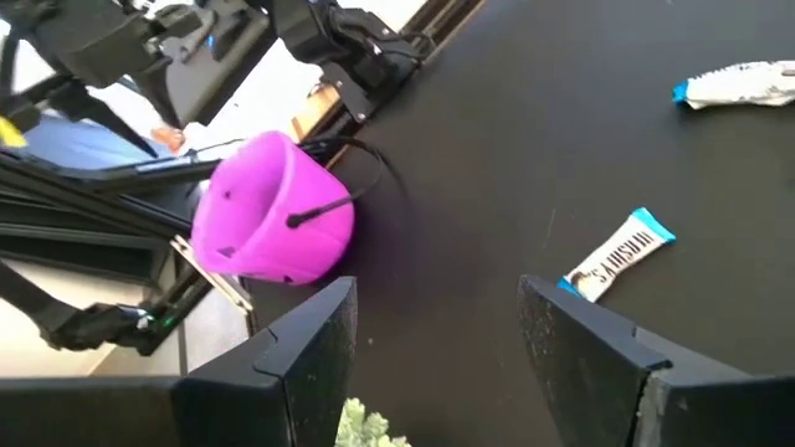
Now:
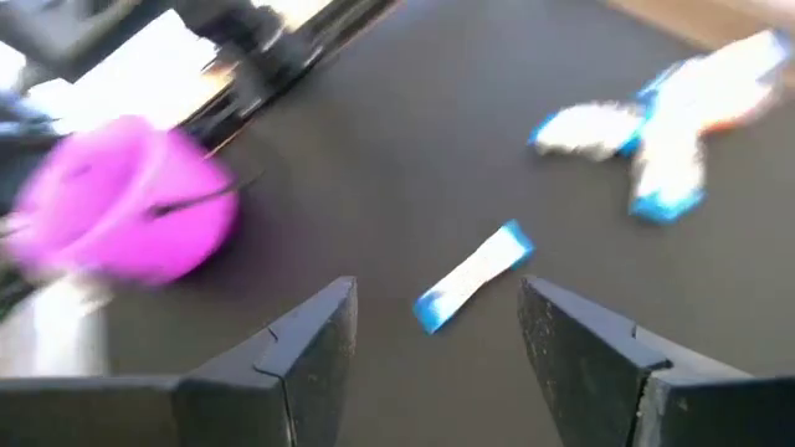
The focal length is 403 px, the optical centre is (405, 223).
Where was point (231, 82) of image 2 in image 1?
[337, 100]
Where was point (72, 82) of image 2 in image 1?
[206, 125]
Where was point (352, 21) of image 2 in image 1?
[447, 21]
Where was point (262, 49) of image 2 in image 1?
[366, 62]
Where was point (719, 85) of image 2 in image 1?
out of view
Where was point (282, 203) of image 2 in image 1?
[399, 206]
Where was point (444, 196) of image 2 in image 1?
[566, 183]
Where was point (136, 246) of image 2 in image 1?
[279, 256]
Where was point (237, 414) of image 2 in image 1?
on the gripper
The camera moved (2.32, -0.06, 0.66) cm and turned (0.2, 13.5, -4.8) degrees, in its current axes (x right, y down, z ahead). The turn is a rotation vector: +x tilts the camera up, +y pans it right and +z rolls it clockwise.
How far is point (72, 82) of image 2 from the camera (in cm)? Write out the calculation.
In image 1: (206, 125)
Lens distortion: small
With the camera's turn undone = (206, 125) rotated by (-0.2, -13.5, 4.8) degrees = (81, 87)
Shift in x = 81 - 72 = 9 px, too small to triangulate
Estimated depth ~ 78.6 cm
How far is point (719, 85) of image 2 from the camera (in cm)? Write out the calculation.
In image 1: out of view, so can't triangulate
Estimated depth ~ 32.1 cm
